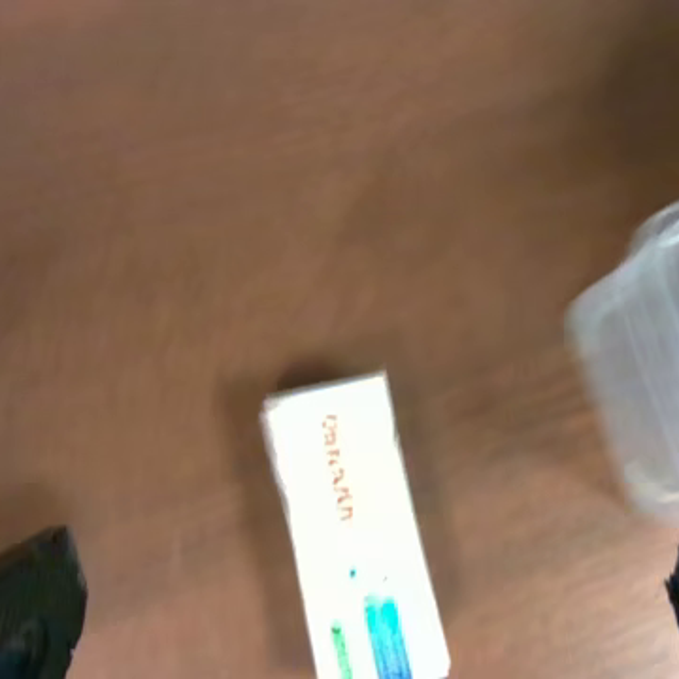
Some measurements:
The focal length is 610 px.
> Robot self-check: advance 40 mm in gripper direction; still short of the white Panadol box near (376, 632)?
yep
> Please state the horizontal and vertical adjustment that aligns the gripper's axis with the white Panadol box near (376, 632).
left 3 mm and down 134 mm
